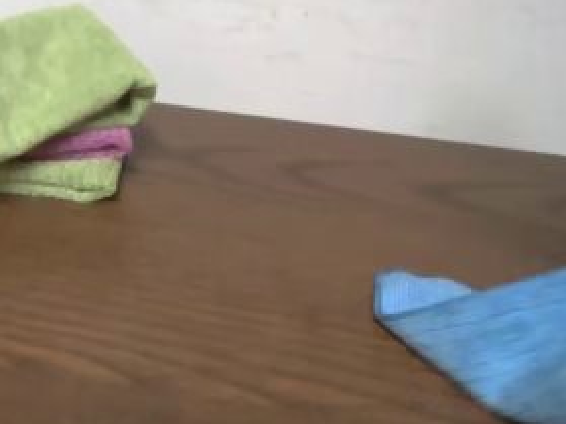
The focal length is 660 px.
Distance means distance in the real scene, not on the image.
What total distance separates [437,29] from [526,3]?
74mm

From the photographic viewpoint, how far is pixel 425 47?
2.109ft

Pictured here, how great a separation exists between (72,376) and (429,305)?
0.21 m

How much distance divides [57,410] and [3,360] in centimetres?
4.4

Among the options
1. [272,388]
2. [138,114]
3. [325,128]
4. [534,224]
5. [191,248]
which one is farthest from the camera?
[325,128]

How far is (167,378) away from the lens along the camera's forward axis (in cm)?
32.7

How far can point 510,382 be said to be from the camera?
1.162 feet

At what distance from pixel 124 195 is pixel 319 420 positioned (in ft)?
0.74

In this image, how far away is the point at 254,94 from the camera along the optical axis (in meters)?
0.66

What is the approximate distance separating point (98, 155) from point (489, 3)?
378 mm

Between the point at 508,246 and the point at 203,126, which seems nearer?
the point at 508,246

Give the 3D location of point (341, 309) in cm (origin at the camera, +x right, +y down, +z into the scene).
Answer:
(3.3, 5.8, 40.5)

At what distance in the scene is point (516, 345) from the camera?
1.184 ft

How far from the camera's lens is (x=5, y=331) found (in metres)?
0.33

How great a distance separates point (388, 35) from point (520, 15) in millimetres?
111

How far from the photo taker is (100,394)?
308 millimetres

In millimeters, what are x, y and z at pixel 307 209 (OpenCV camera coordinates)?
(15, -1, 499)

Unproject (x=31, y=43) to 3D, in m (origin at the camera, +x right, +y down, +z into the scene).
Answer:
(-0.176, -0.119, 0.446)

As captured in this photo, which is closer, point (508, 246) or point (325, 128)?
point (508, 246)

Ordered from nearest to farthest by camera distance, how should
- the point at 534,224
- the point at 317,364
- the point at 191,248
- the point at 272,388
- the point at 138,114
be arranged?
the point at 272,388 < the point at 317,364 < the point at 191,248 < the point at 138,114 < the point at 534,224

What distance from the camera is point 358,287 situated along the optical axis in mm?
427

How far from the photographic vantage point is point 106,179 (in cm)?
44.7
